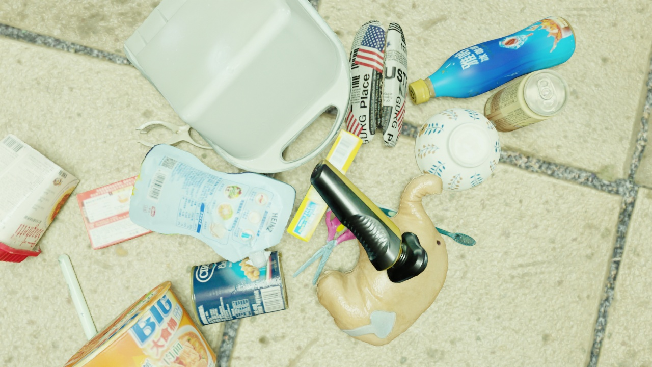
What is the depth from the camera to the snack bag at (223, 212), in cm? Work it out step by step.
Edges: (134, 183), (284, 232)
Real size across the line of sight ≈ 18.9 cm
Size in the image = √((284 - 134)² + (232 - 183)²) = 158 px
Focal length ≈ 470 px
Distance from the camera = focal length × real size / size in the image = 470 × 18.9 / 158 = 56.2 cm
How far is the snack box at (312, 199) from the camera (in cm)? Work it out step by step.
Edges: (353, 133), (296, 237)
Real size across the line of sight ≈ 14.9 cm
Size in the image = √((353 - 296)² + (237 - 133)²) = 119 px
Distance from the camera = focal length × real size / size in the image = 470 × 14.9 / 119 = 58.8 cm
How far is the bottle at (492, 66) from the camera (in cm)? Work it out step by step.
Edges: (409, 96), (574, 33)
Real size across the line of sight ≈ 23.2 cm
Size in the image = √((574 - 409)² + (96 - 33)²) = 177 px
Distance from the camera = focal length × real size / size in the image = 470 × 23.2 / 177 = 61.6 cm
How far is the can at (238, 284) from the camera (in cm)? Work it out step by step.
Edges: (191, 298), (284, 281)
Real size across the line of sight ≈ 11.9 cm
Size in the image = √((284 - 191)² + (298 - 281)²) = 95 px
Distance from the camera = focal length × real size / size in the image = 470 × 11.9 / 95 = 58.9 cm
